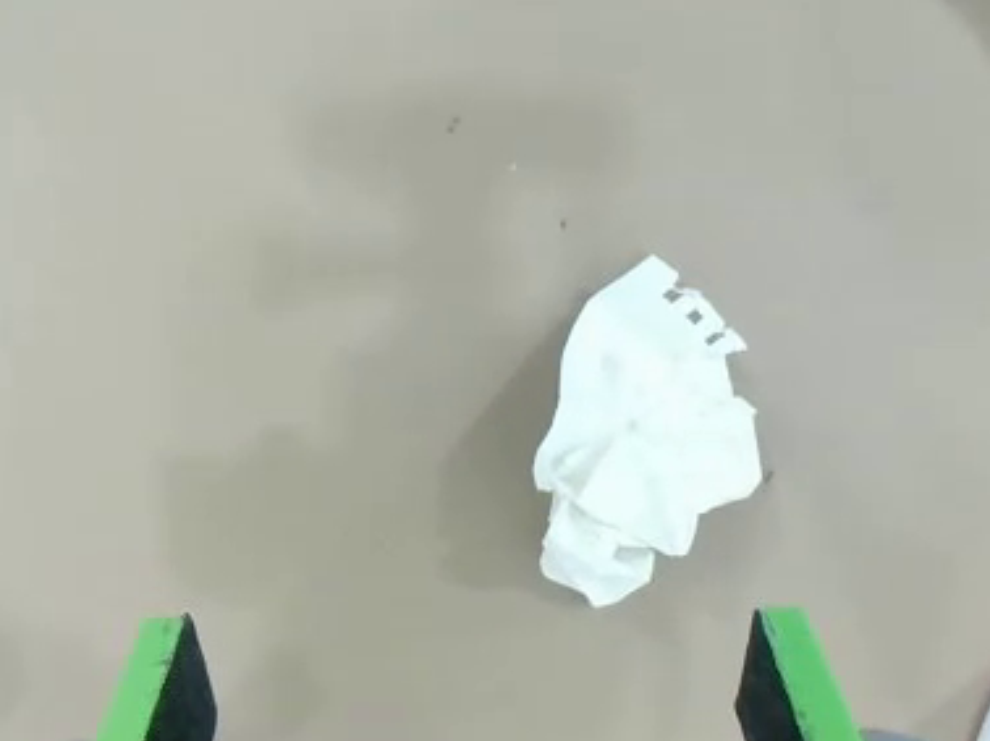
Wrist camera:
distance camera the ball
[centimetres] Digits only.
22.8
Does the width of the ball exceed 8 cm? (Y/N)
N
